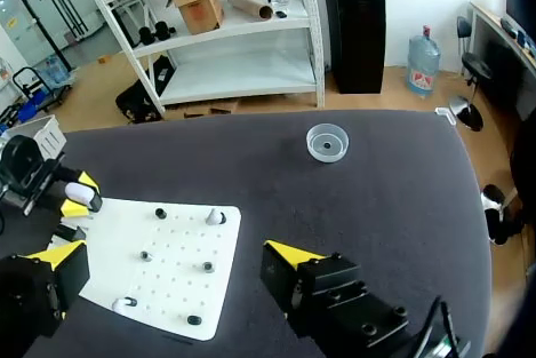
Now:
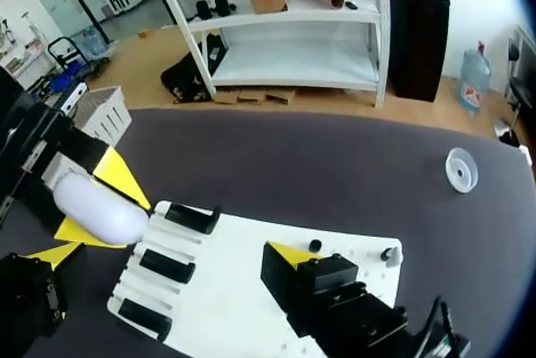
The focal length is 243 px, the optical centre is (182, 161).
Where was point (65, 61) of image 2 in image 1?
[30, 90]
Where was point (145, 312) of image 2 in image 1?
hidden
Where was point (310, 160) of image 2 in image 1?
[175, 154]
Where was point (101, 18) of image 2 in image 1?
[63, 46]
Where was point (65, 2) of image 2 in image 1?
[28, 32]
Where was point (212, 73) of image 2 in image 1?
[159, 94]
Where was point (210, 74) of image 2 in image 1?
[158, 95]
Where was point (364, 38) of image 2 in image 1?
[304, 42]
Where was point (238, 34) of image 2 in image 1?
[184, 54]
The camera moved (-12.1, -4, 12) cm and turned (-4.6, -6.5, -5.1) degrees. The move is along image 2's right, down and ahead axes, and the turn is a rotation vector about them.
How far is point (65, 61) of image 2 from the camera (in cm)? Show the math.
In image 1: (30, 90)
Lens distortion: too large to triangulate
Depth by eye ~ 301.3 cm
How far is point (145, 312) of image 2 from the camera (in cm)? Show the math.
In image 1: hidden, so can't triangulate
Depth by eye ~ 20.4 cm
